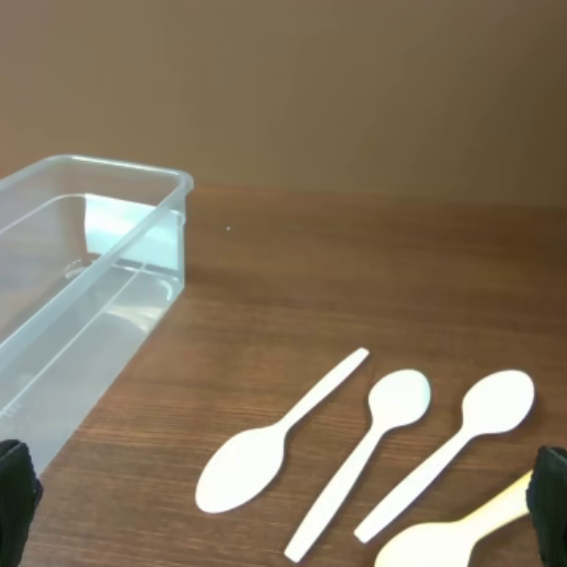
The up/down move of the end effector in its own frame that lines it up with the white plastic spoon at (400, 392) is 0.145m down.
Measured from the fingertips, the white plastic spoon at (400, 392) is 0.274m away.
